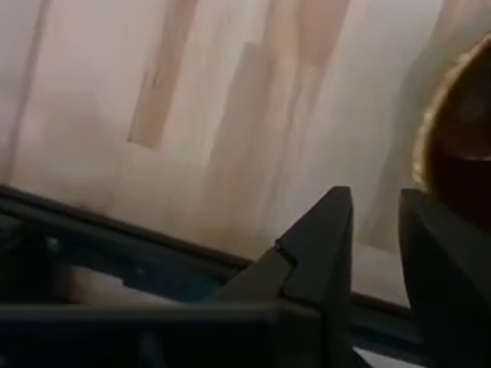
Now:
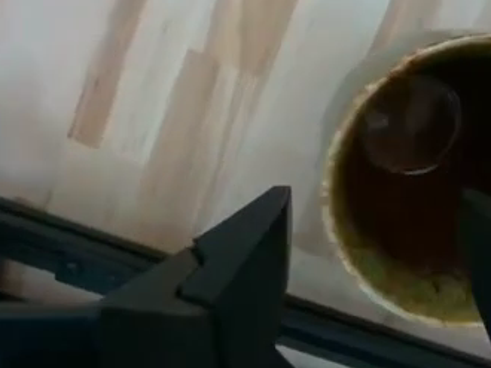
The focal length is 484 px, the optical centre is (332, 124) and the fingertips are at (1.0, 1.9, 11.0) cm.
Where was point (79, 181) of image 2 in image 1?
[140, 185]
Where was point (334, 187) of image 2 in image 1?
[424, 173]
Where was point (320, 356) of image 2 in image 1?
[393, 356]
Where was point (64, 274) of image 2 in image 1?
[133, 280]
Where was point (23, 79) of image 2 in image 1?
[81, 84]
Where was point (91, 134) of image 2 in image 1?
[151, 137]
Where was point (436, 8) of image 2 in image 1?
out of view
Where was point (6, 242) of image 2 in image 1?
[74, 248]
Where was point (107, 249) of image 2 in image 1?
[174, 253]
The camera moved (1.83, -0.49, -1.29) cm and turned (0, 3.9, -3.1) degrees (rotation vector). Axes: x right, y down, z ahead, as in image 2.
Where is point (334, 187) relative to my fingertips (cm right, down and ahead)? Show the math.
Same point in image 1: (424, 173)
Lens distortion: small
With the camera's turn undone = (424, 173) rotated by (0, -3.9, 3.1) degrees = (388, 176)
Shift in x = 388 - 334 = 54 px
Pixels from centre = 388 - 332 = 56 px
Depth = (focal length * move right - pixels from centre * move ahead) / shift = (484 * 1.83 - 56 * (-1.29)) / 54 = (885.72 - (-72.24)) / 54 = 957.96 / 54 = 17.7 cm
Right of the camera = (x - centre x) * depth / focal length = (334 - 332) * 17.7 / 484 = 0.1 cm
Down from the camera = (y - centre y) * depth / focal length = (187 - 124) * 17.7 / 484 = 2.3 cm
Offset = (right, down, depth) - fingertips = (0.1, 2.3, 17.7) - (1.0, 1.9, 11.0) = (-0.9, 0.4, 6.7) cm
Between the fingers? no
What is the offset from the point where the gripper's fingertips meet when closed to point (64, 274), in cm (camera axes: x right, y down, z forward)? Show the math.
Same point in image 1: (133, 280)
Lens distortion: small
With the camera's turn undone = (133, 280) rotated by (0, -3.9, 3.1) degrees = (85, 273)
Shift in x = 85 - 64 = 21 px
Pixels from centre = 85 - 332 = -247 px
Depth = (focal length * move right - pixels from centre * move ahead) / shift = (484 * 1.83 - (-247) * (-1.29)) / 21 = (885.72 - 318.63) / 21 = 567.09 / 21 = 27.0 cm
Right of the camera ≈ -15.1 cm
Down from the camera ≈ 8.5 cm
Offset = (right, down, depth) - fingertips = (-15.1, 8.5, 27.0) - (1.0, 1.9, 11.0) = (-16.1, 6.6, 16.0) cm
Between the fingers? no
